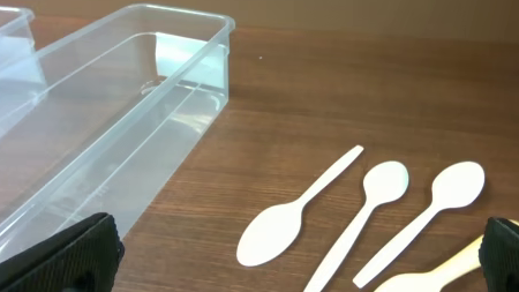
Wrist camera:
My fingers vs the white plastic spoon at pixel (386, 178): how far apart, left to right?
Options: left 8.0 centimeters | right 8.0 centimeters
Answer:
right 8.0 centimeters
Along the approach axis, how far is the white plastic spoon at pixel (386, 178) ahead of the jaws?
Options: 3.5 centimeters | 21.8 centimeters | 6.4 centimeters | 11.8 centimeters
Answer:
21.8 centimeters
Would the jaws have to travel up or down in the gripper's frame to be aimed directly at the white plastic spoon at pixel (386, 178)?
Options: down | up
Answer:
down
